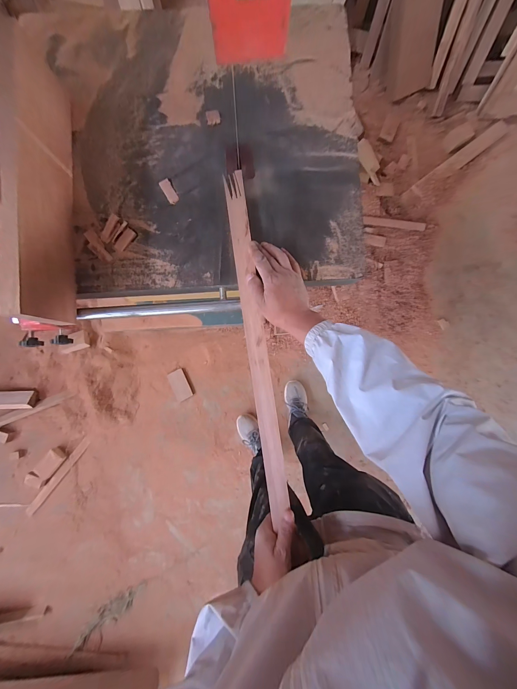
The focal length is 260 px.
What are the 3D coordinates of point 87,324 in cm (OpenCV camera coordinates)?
(-84.8, -10.2, 127.9)

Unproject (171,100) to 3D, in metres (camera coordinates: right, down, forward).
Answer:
(-0.167, -0.467, 0.491)

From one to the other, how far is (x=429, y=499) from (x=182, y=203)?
0.570 meters

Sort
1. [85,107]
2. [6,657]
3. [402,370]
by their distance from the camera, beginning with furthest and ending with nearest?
[6,657] > [85,107] > [402,370]

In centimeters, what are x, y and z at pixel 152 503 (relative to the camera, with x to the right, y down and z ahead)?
(-50.2, 75.4, 123.2)

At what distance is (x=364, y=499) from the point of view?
1.835ft

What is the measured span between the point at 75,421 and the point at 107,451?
0.204 m

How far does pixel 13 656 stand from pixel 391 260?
2403mm

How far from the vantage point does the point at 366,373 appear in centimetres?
34.5

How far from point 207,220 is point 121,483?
4.245 ft

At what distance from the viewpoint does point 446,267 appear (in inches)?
58.63

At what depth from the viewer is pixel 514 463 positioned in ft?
0.740

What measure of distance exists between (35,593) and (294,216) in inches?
69.79

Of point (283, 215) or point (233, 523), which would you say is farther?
point (233, 523)

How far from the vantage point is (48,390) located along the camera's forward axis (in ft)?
4.071

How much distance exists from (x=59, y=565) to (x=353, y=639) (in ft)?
5.109

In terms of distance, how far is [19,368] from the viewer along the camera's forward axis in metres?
1.263

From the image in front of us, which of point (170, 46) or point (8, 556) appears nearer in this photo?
point (170, 46)

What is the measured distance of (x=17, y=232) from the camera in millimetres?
361

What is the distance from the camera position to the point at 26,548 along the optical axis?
1.127m

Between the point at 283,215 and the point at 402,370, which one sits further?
the point at 283,215

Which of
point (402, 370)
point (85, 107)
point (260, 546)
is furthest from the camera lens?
point (85, 107)

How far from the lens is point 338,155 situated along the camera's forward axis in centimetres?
49.2
